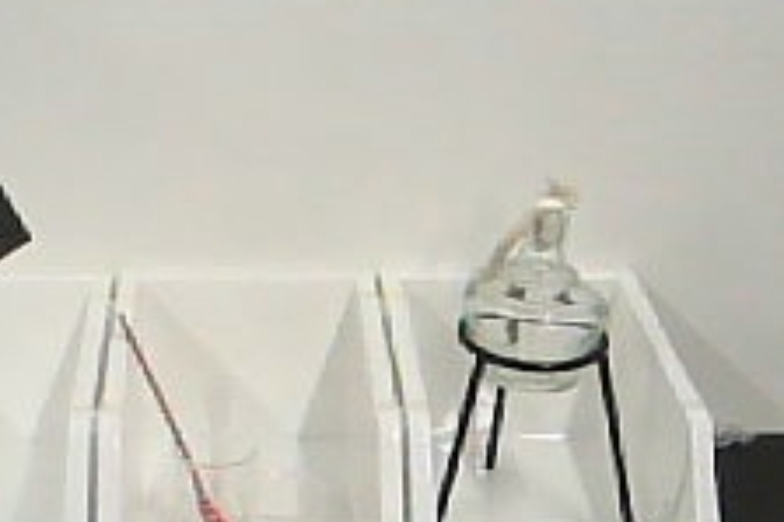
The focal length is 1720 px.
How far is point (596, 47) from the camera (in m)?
0.983
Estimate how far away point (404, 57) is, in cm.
97.9
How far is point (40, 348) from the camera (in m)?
1.040
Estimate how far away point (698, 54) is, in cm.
98.2
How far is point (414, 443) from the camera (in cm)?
86.9
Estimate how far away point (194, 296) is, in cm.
103.4
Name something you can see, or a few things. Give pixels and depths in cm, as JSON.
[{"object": "small beaker in bin", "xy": [232, 471], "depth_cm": 102.0}, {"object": "glass alcohol lamp", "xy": [537, 324], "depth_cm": 93.6}, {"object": "black wire tripod stand", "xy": [596, 362], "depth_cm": 99.7}]
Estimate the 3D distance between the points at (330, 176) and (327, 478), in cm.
17.9
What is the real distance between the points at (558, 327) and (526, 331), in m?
0.017
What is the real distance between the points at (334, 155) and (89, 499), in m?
0.273
